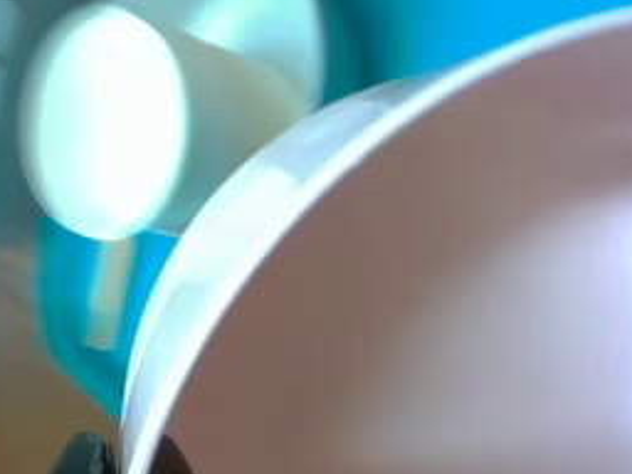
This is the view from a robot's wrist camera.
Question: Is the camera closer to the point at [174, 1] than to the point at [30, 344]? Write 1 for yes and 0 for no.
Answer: 1

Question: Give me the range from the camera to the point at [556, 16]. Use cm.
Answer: 26.9

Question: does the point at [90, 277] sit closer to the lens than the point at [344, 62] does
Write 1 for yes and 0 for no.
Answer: 0

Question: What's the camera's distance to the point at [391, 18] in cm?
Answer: 30.0

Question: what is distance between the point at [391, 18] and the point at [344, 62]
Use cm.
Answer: 2.4

